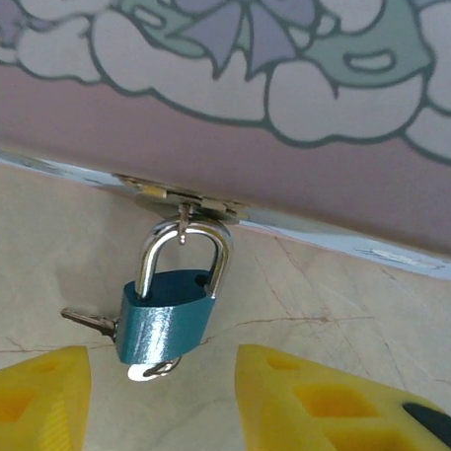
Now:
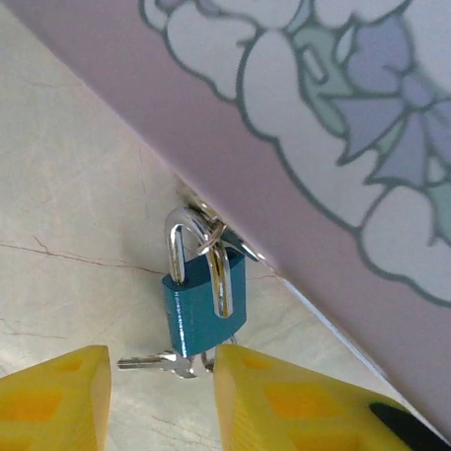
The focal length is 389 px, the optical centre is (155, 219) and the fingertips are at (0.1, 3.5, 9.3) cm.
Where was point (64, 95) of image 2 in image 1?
[8, 198]
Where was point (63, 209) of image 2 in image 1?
[28, 304]
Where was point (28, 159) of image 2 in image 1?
out of view
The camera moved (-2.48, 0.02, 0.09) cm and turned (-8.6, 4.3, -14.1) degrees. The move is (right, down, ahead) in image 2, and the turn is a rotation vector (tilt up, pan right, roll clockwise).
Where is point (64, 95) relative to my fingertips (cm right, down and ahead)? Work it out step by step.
Match in image 1: (8, 198)
Lens distortion: small
Without the rotation = (8, 198) rotated by (8.6, -4.3, 14.1) degrees = (-13, 96)
Parallax in x = -13 - 64 = -77 px
Pixels from centre = -13 - 155 = -168 px
Depth = (focal length * move right - pixels from centre * move ahead) / parallax = (389 * (-2.48) - (-168) * 0.09) / (-77) = (-964.72 - (-15.12)) / (-77) = -949.6 / (-77) = 12.3 cm
Right of the camera = (x - centre x) * depth / focal length = (64 - 155) * 12.3 / 389 = -2.9 cm
Down from the camera = (y - centre y) * depth / focal length = (95 - 219) * 12.3 / 389 = -3.9 cm
From the fingertips = (right, down, depth) - fingertips = (-2.9, -3.9, 12.3) - (0.1, 3.5, 9.3) = (-3.0, -7.4, 3.0) cm
Would closing now pinch that exact spot? no
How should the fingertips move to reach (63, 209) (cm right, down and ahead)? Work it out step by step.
Match in image 1: (28, 304)
Lens distortion: small
Without the rotation = (28, 304) rotated by (8.6, -4.3, 14.1) degrees = (-13, 209)
Parallax in x = -13 - 63 = -76 px
Pixels from centre = -13 - 155 = -168 px
Depth = (focal length * move right - pixels from centre * move ahead) / parallax = (389 * (-2.48) - (-168) * 0.09) / (-76) = (-964.72 - (-15.12)) / (-76) = -949.6 / (-76) = 12.5 cm
Right of the camera = (x - centre x) * depth / focal length = (63 - 155) * 12.5 / 389 = -3.0 cm
Down from the camera = (y - centre y) * depth / focal length = (209 - 219) * 12.5 / 389 = -0.3 cm
From the fingertips = (right, down, depth) - fingertips = (-3.0, -0.3, 12.5) - (0.1, 3.5, 9.3) = (-3.1, -3.8, 3.2) cm
Would closing now pinch that exact spot? no
